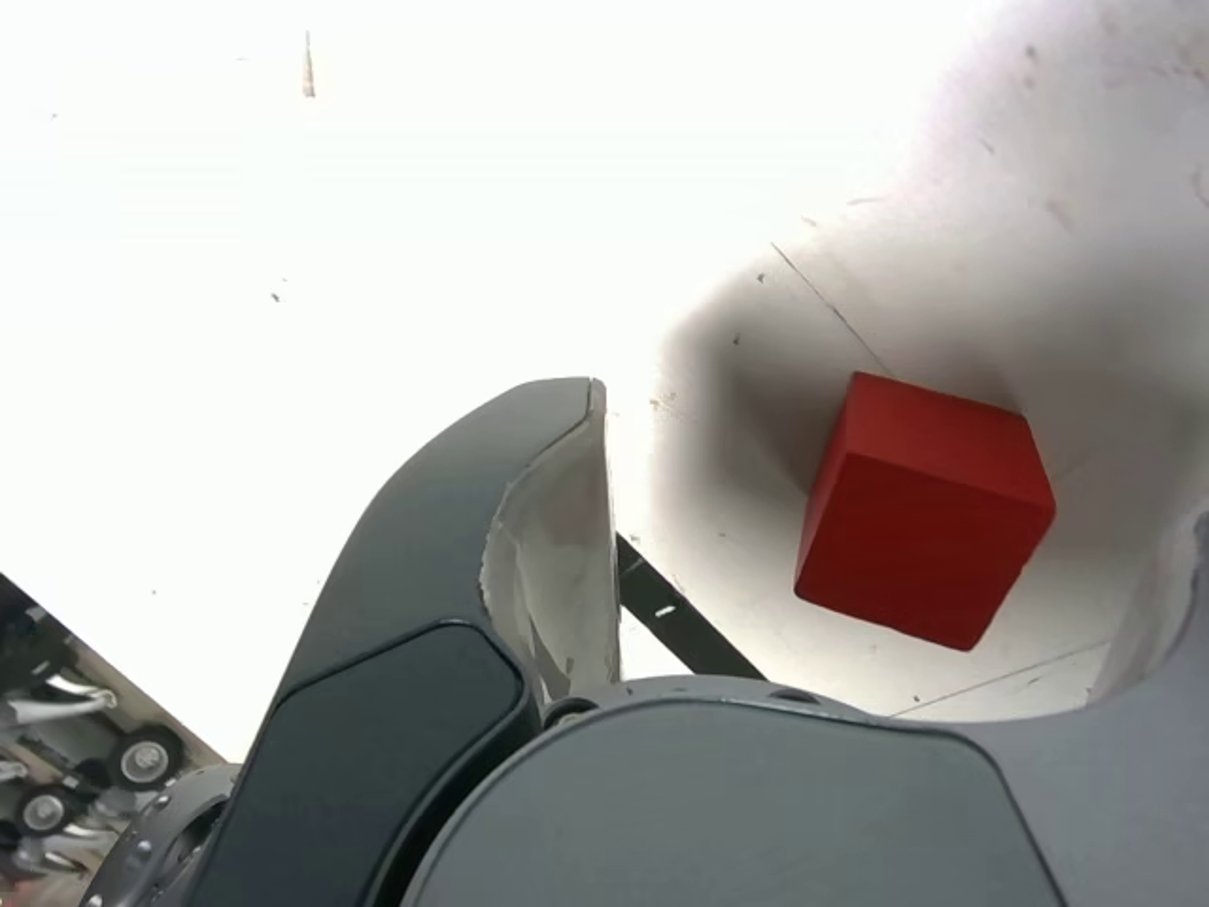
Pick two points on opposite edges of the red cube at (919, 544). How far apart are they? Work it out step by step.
Real size ≈ 5.5 cm
Edges: (892, 628), (966, 400)
Size in pixels = √((966 − 892)² + (628 − 400)²) = 240 px
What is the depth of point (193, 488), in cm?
28.0
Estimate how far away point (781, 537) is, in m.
0.21
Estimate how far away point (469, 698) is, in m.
0.07
